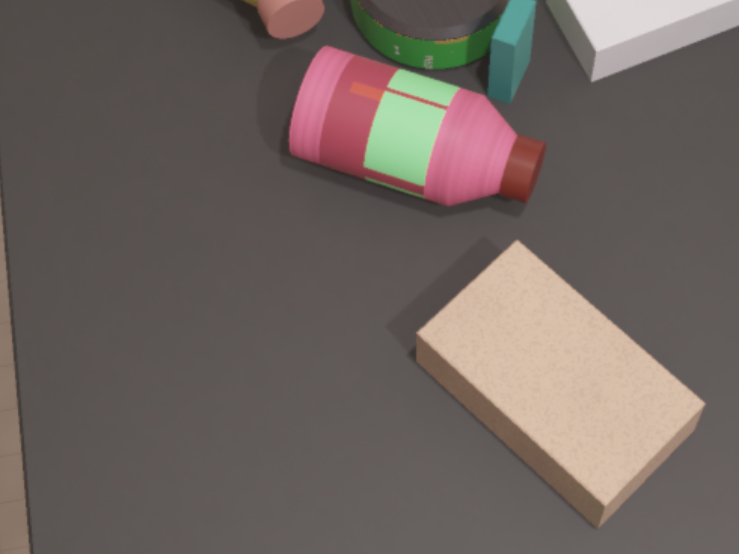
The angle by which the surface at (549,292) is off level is 0 degrees.
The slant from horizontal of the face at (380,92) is 2 degrees.
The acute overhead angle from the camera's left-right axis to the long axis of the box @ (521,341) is 46 degrees.
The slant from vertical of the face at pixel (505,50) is 1 degree.
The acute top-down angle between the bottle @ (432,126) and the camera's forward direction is 66 degrees.
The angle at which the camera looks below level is 65 degrees.
